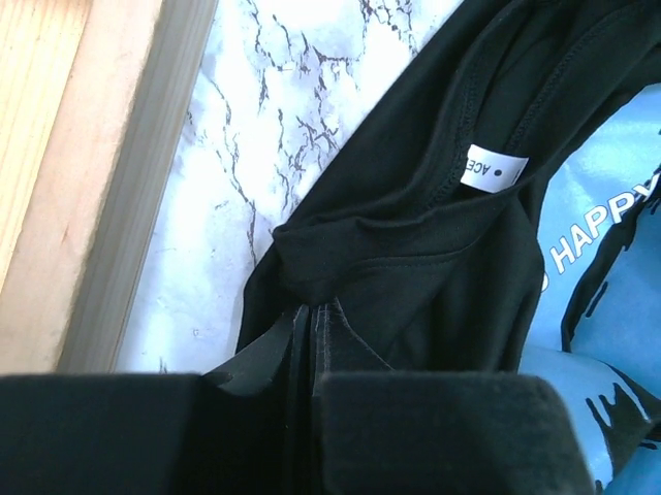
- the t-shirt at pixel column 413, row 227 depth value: 14.6 centimeters
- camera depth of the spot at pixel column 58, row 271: 9.7 centimeters
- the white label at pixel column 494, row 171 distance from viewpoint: 15.2 centimeters
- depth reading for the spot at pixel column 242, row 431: 4.7 centimeters
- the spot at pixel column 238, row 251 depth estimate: 15.6 centimeters
